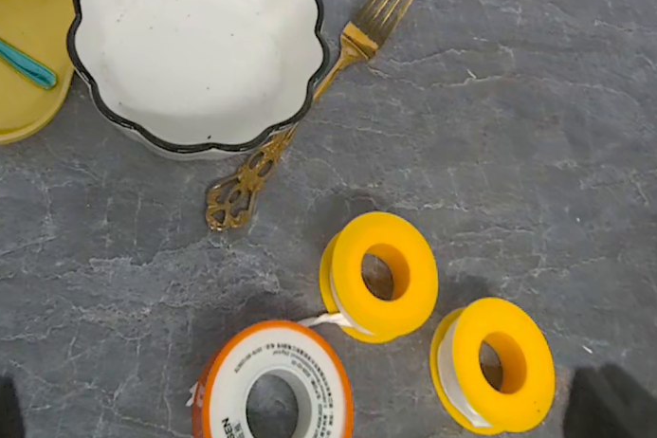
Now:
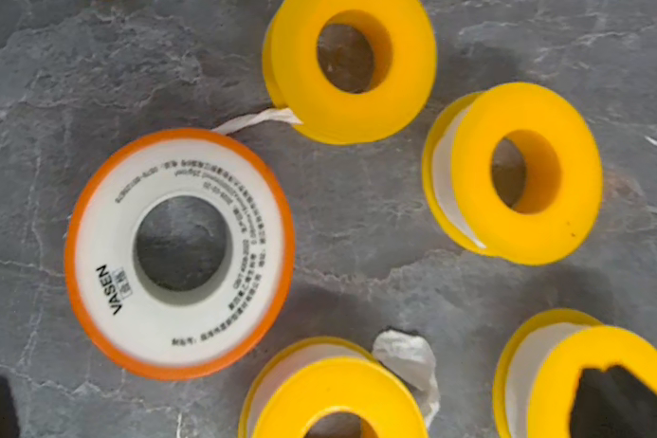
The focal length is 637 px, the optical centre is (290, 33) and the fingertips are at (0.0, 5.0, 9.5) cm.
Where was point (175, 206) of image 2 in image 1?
[266, 381]
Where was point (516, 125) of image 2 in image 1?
[493, 328]
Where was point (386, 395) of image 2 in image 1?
out of view
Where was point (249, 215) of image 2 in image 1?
[321, 386]
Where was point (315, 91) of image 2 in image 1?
[360, 299]
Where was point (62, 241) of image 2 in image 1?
[189, 404]
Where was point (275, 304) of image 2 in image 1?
out of view
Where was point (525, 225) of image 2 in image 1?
[506, 402]
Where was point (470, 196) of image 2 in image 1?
[467, 379]
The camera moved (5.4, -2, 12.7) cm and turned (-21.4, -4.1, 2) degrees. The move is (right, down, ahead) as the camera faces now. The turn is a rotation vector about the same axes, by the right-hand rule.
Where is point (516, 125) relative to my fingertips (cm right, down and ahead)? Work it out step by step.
In image 1: (493, 328)
Lens distortion: small, but non-square pixels can throw off triangulation
Depth: about 22.4 cm
Right of the camera: about 7.9 cm
Down from the camera: about 3.0 cm
Offset = (right, down, depth) - fingertips = (7.9, 3.0, 22.4) - (0.0, 5.0, 9.5) = (7.9, -2.0, 12.9) cm
Between the fingers? no
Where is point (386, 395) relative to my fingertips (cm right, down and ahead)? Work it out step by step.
In image 1: out of view, so can't triangulate
Depth: about 20.2 cm
Right of the camera: about 3.0 cm
Down from the camera: about 10.7 cm
Offset = (right, down, depth) - fingertips = (3.0, 10.7, 20.2) - (0.0, 5.0, 9.5) = (3.0, 5.7, 10.7) cm
Between the fingers? no
